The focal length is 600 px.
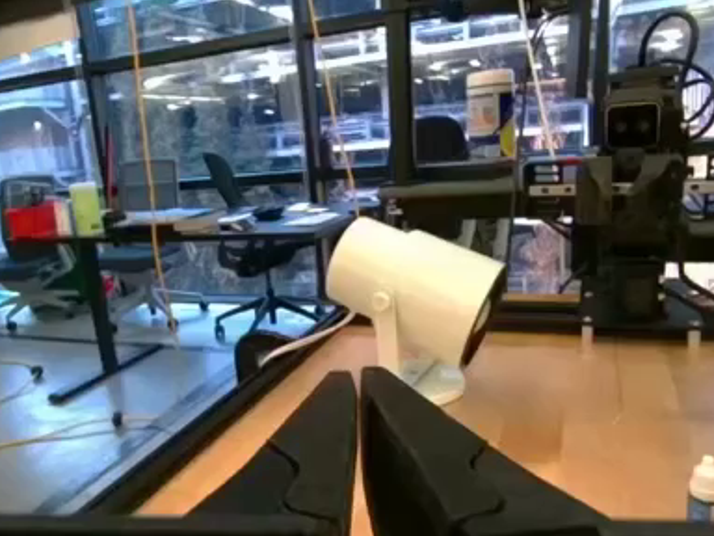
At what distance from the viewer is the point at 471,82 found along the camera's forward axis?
149.4 cm

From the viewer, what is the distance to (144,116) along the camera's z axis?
3908 millimetres

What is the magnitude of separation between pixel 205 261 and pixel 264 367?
11.338ft

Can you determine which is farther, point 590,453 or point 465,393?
point 465,393

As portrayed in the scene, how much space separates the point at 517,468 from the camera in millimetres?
69

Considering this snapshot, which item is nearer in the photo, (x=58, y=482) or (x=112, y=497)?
(x=112, y=497)

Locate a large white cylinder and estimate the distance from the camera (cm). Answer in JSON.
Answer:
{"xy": [421, 293], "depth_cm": 54.7}

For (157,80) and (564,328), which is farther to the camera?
(157,80)

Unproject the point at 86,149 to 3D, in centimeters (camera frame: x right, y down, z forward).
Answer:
(-189.8, -82.7, 408.6)

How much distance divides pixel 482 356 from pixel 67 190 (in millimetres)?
2402

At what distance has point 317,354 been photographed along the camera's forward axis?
743mm

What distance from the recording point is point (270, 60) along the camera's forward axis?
3648 mm

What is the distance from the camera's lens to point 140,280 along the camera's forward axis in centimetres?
391.8

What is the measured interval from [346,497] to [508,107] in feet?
4.977

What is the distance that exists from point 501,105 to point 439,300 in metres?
1.054

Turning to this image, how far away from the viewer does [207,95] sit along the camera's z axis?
3.813m

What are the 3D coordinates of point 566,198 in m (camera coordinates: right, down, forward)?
(0.197, -0.066, 0.595)

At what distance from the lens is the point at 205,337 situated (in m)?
3.643
